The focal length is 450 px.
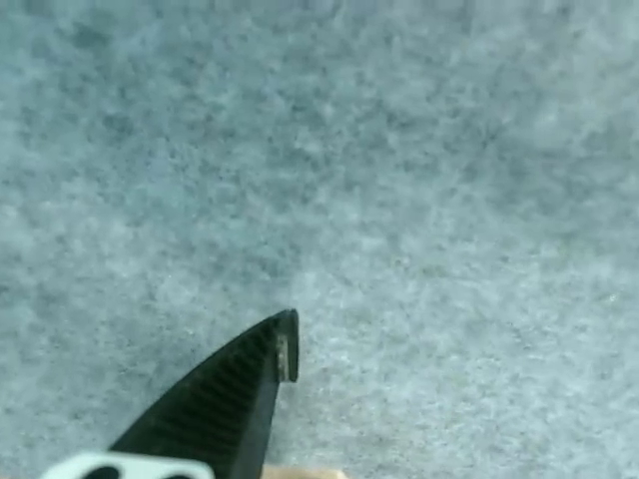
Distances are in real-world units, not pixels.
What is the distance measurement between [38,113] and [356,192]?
80mm

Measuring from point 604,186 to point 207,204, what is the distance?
10.1cm

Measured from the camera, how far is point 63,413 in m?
0.150

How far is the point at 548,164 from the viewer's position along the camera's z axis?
112mm

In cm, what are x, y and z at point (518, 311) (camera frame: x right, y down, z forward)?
(5.4, 2.1, 13.1)

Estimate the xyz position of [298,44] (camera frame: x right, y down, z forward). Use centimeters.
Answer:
(-0.7, -4.4, 10.2)

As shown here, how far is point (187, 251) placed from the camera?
12.4cm

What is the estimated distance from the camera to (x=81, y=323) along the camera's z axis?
13.4cm

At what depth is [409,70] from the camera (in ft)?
0.339

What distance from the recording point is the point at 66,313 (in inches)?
5.24

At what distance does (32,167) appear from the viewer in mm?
115

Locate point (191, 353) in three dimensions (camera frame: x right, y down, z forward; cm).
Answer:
(-4.3, 3.5, 13.8)

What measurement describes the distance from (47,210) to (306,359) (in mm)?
82

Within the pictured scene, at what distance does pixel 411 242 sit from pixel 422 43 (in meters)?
0.049

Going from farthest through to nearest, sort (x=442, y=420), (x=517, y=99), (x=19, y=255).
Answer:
(x=442, y=420), (x=19, y=255), (x=517, y=99)

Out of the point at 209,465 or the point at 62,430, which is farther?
the point at 62,430

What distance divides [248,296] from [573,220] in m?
0.090

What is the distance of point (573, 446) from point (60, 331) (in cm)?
16.8

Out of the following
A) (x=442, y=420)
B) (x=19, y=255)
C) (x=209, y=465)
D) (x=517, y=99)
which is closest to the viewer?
(x=209, y=465)

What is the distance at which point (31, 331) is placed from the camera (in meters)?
0.136

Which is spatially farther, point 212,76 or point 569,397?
point 569,397

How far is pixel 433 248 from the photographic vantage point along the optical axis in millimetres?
122

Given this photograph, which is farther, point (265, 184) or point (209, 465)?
point (265, 184)
